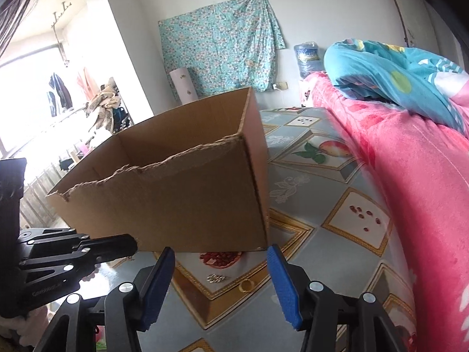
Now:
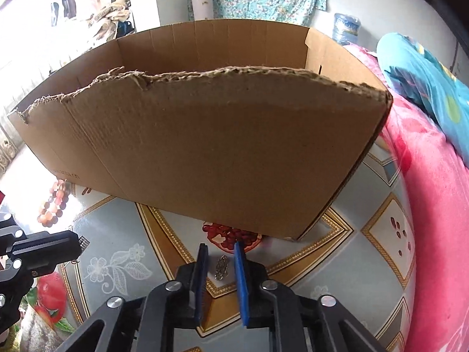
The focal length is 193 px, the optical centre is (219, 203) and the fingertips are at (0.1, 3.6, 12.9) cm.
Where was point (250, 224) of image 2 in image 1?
[229, 246]
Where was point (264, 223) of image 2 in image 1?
[237, 241]
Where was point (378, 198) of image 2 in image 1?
[334, 196]
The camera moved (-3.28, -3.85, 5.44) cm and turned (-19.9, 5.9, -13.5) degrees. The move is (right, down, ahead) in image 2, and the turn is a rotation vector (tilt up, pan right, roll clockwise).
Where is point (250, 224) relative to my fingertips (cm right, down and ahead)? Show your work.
Match in image 1: (229, 246)
Lens distortion: small
Corrected for the turn = (229, 246) rotated by (19.9, -5.9, 13.5) degrees = (207, 177)
Disparity in y = 177 - 224 = -47 px
Pixels from centre = 177 - 203 = -26 px
Depth = (focal length * move down - pixels from centre * move ahead) / disparity = (193 * (-3.85) - (-26) * 5.44) / (-47) = (-743.05 - (-141.44)) / (-47) = -601.61 / (-47) = 12.8 cm
Right of the camera = (x - centre x) * depth / focal length = (250 - 219) * 12.8 / 193 = 2.1 cm
Down from the camera = (y - centre y) * depth / focal length = (224 - 203) * 12.8 / 193 = 1.4 cm
Offset = (right, down, depth) - fingertips = (2.1, 1.4, 12.8) - (0.1, 3.6, 12.9) = (2.0, -2.2, -0.1) cm
If I closed now, would that point be between the fingertips? no
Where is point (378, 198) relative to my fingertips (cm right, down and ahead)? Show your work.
Match in image 1: (334, 196)
Lens distortion: too large to triangulate
Depth by eye ~ 13.2 cm
Right of the camera ~ 14.5 cm
Down from the camera ~ -0.4 cm
Offset = (right, down, depth) - fingertips = (14.5, -0.4, 13.2) - (0.1, 3.6, 12.9) = (14.4, -4.0, 0.3) cm
If I closed now, would that point be between the fingertips? no
